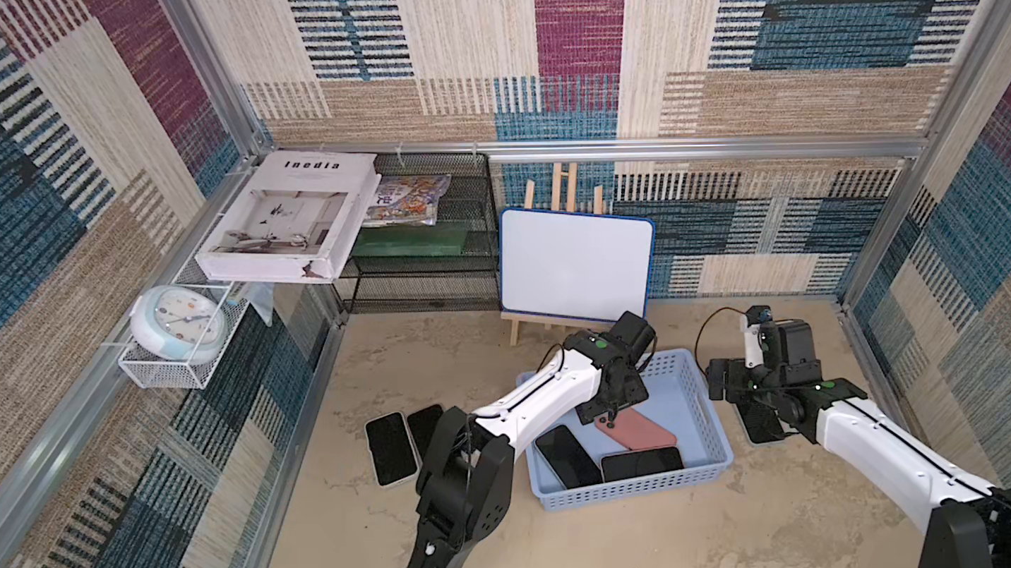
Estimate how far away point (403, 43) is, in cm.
82.4
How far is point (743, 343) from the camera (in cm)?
81.7
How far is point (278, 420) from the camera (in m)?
1.027
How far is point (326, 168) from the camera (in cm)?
84.7
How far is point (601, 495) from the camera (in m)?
0.905
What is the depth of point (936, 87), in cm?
90.1
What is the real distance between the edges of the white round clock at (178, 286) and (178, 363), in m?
0.107
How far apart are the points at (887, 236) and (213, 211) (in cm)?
124.3
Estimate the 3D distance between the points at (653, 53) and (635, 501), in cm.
73.1
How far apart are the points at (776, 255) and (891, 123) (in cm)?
32.2
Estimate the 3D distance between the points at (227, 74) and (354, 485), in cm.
70.5
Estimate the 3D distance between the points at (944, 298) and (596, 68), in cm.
73.1
